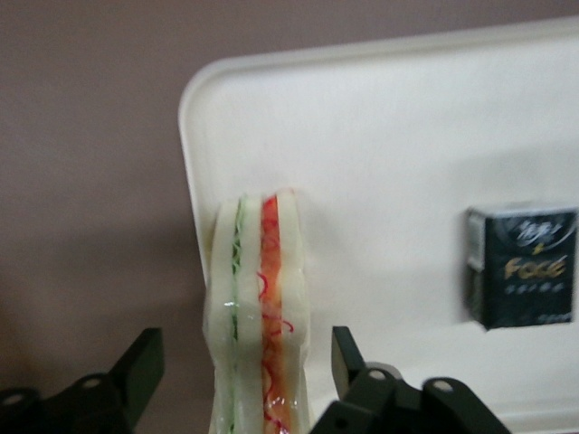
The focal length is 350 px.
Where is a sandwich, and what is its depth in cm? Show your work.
Location: (258, 308)
Edges: (203, 312), (308, 311)
Size in the image = √((308 − 203)² + (312 − 311)²) = 105 px
Actual size ≈ 4.9 cm
Depth = focal length × actual size ÷ size in the image = 350 × 4.9 ÷ 105 = 16.3 cm
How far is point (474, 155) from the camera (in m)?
0.217
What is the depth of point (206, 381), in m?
0.250
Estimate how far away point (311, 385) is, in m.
0.249
